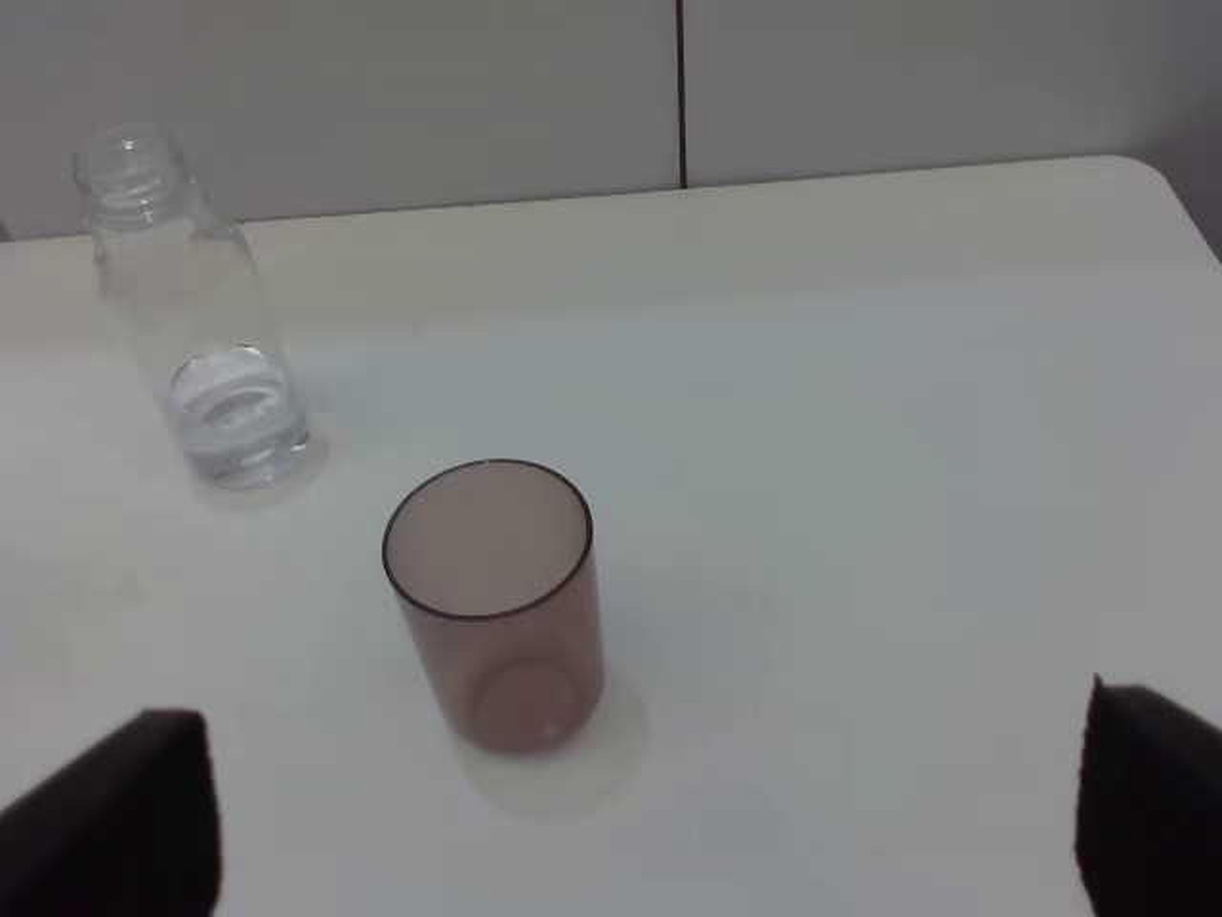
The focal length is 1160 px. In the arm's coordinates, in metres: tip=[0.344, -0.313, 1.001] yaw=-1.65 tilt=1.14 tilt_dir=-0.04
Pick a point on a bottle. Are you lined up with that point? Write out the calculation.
Bottle: pixel (176, 268)
Where the gripper would land if it went straight down: below the picture
Error right in the picture ≈ -0.188 m
Error up in the picture ≈ 0.336 m
Picture right, in the arm's axes = (cos(yaw), sin(yaw)) = (cos(-1.65), sin(-1.65)) = (-0.079, -0.997)
Picture up, in the arm's axes = (-sin(yaw), cos(yaw)) = (0.997, -0.079)
Move = error right · picture right + error up · picture up = -0.188 · (-0.079, -0.997) + 0.336 · (0.997, -0.079) = (0.350, 0.161) m
Target = tip + move = (0.344, -0.313) + (0.350, 0.161) = (0.694, -0.152) m
Distance to move = √(0.350² + 0.161²) = 0.385 m
Lined up (within 0.02 m)? 0.385 ≥ 0.02, so no
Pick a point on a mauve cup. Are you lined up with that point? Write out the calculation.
Mauve cup: pixel (489, 543)
Where the gripper would land if it went straight down: below the picture
Error right in the picture ≈ -0.055 m
Error up in the picture ≈ 0.205 m
Picture right, in the arm's axes = (cos(yaw), sin(yaw)) = (cos(-1.65), sin(-1.65)) = (-0.079, -0.997)
Picture up, in the arm's axes = (-sin(yaw), cos(yaw)) = (0.997, -0.079)
Move = error right · picture right + error up · picture up = -0.055 · (-0.079, -0.997) + 0.205 · (0.997, -0.079) = (0.209, 0.039) m
Target = tip + move = (0.344, -0.313) + (0.209, 0.039) = (0.553, -0.274) m
Distance to move = √(0.209² + 0.039²) = 0.213 m
Lined up (within 0.02 m)? 0.213 ≥ 0.02, so no
